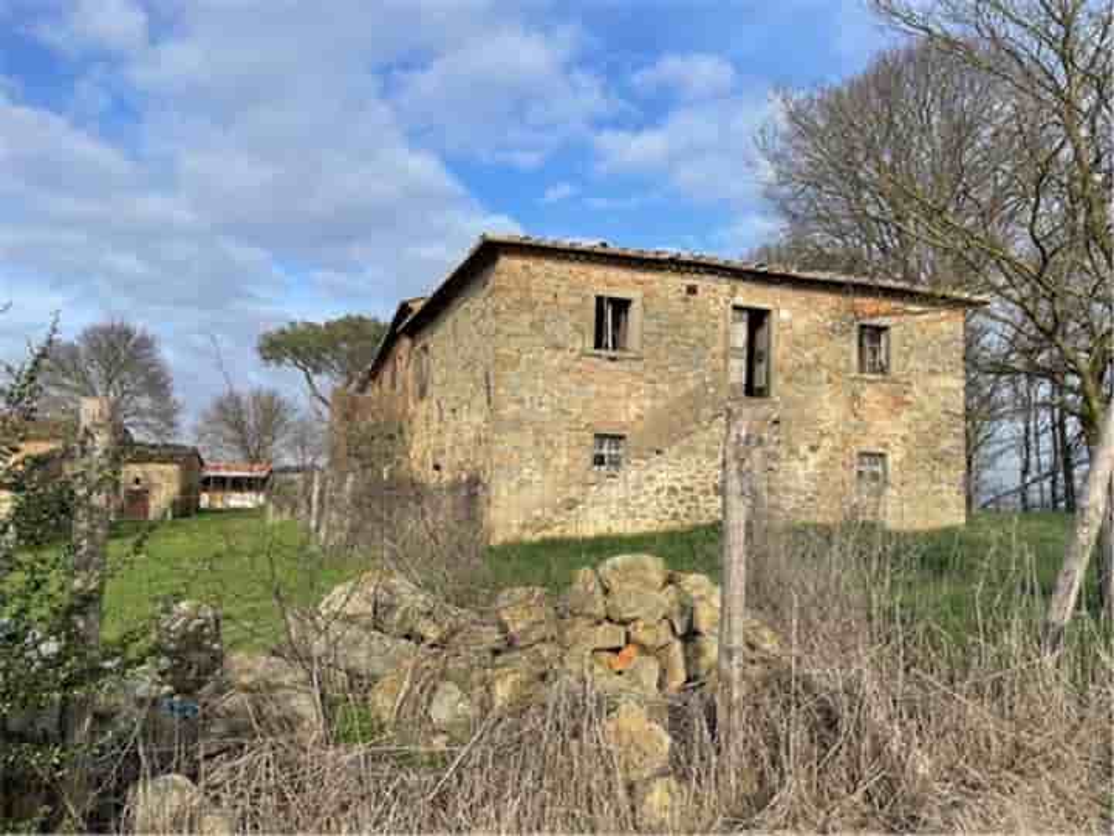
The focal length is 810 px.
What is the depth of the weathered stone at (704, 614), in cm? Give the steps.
Opposite edges: (705, 600), (705, 635)
Physical span ≈ 24.4 cm
Span in the image = 635 - 600 = 35 px
Depth = focal length * physical span / span in the image = 810 * 24.4 / 35 = 564.7 cm
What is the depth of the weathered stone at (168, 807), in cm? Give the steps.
Opposite edges: (127, 802), (201, 802)
Physical span ≈ 29.0 cm
Span in the image = 201 - 127 = 74 px
Depth = focal length * physical span / span in the image = 810 * 29.0 / 74 = 317.4 cm
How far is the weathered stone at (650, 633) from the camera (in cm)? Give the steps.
Opposite edges: (628, 638), (674, 638)
Physical span ≈ 32.8 cm
Span in the image = 674 - 628 = 46 px
Depth = focal length * physical span / span in the image = 810 * 32.8 / 46 = 577.6 cm
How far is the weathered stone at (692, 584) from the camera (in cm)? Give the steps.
Opposite edges: (673, 583), (718, 586)
Physical span ≈ 34.0 cm
Span in the image = sqrt((718 - 673)^2 + (586 - 583)^2) = 45 px
Depth = focal length * physical span / span in the image = 810 * 34.0 / 45 = 612.0 cm
